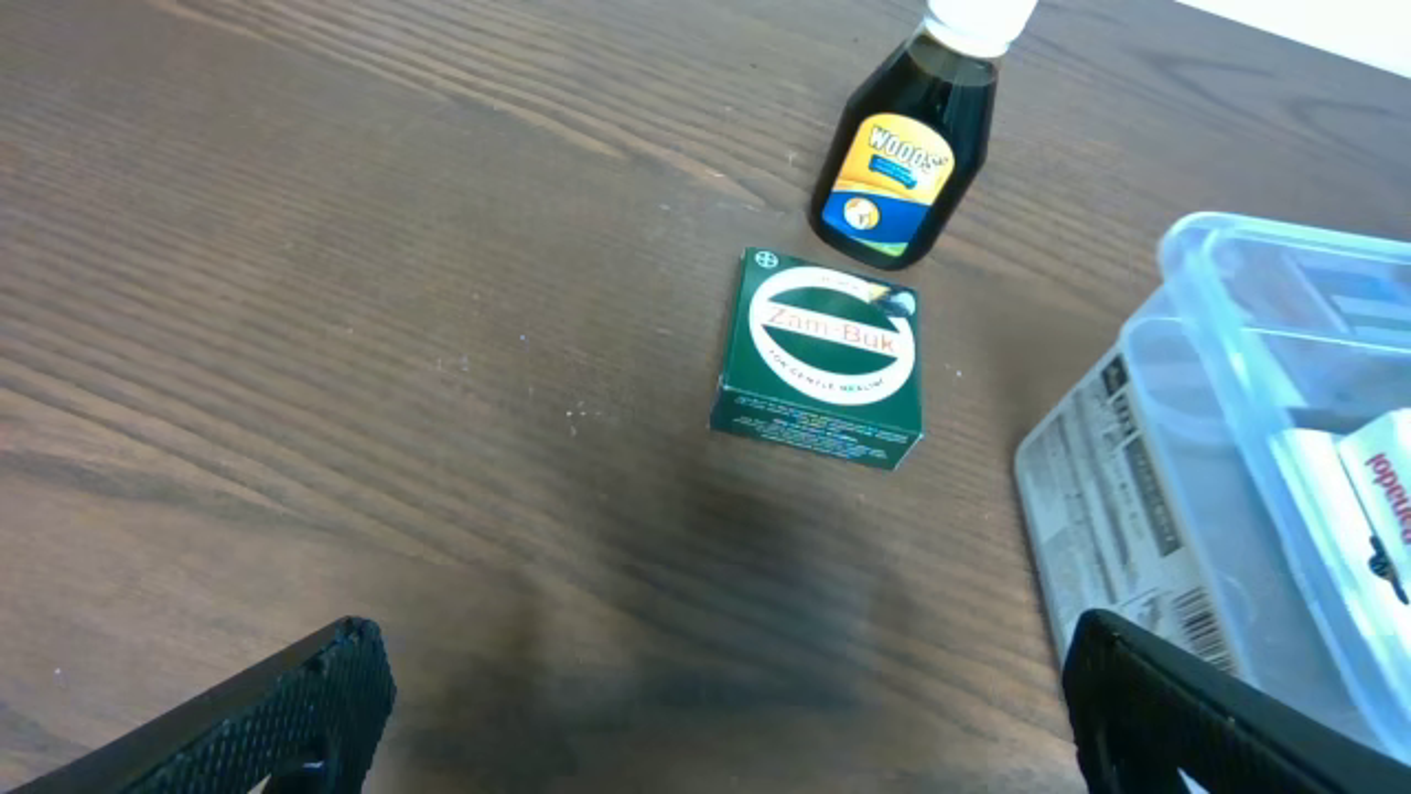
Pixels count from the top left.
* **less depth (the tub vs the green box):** tub
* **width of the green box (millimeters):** 64
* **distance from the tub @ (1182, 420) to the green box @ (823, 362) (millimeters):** 98
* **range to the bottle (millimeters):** 253
